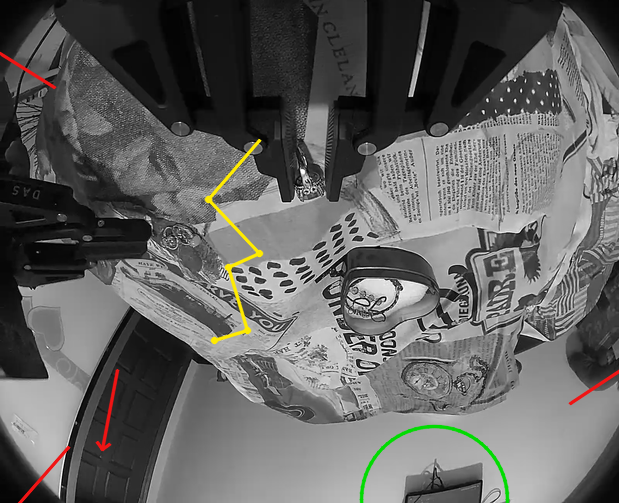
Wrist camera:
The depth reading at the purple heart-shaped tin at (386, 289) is 0.214 metres.
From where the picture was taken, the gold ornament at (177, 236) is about 0.167 metres away.
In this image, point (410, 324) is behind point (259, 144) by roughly 0.196 metres.
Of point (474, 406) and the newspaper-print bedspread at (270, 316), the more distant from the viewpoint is point (474, 406).
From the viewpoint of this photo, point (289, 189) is 0.109 metres away.
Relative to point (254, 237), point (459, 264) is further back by 0.050 metres.
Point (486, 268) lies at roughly 0.203 metres from the camera.
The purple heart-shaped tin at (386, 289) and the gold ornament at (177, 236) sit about 0.189 metres from each other.
